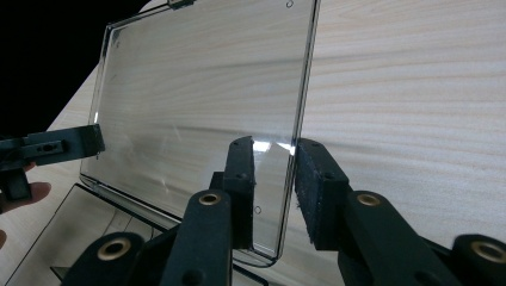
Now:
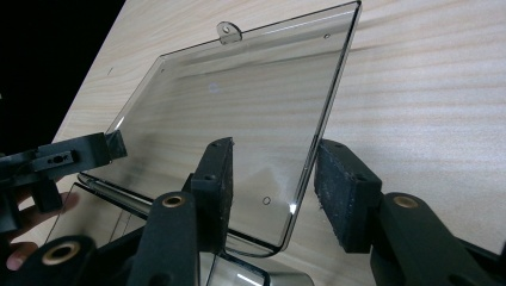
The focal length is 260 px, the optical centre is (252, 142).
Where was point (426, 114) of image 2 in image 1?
[401, 165]
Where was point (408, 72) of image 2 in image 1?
[390, 127]
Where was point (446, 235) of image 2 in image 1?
on the gripper
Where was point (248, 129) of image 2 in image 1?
hidden
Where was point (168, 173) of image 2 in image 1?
[166, 185]
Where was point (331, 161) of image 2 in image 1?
on the gripper
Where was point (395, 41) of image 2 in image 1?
[382, 100]
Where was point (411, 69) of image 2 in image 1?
[392, 125]
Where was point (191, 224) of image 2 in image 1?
on the gripper
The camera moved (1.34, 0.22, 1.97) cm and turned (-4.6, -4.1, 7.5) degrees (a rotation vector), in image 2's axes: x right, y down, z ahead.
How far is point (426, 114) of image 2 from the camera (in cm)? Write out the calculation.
Match in image 1: (401, 165)
Lens distortion: small
With the camera's turn undone = (401, 165) rotated by (4.6, 4.1, -7.5) degrees = (427, 123)
Shift in y = 123 - 114 = 9 px, too small to triangulate
Estimated depth ≈ 11.1 cm
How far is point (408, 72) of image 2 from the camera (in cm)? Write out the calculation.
Match in image 1: (390, 127)
Lens distortion: small
With the camera's turn undone = (390, 127) rotated by (4.6, 4.1, -7.5) degrees = (412, 85)
Shift in y = 85 - 72 = 13 px
Pixels from centre = 85 - 142 = -57 px
Depth = (focal length * move down - pixels from centre * move ahead) / shift = (260 * 0.22 - (-57) * 1.97) / 13 = (57.2 - (-112.29)) / 13 = 169.49 / 13 = 13.0 cm
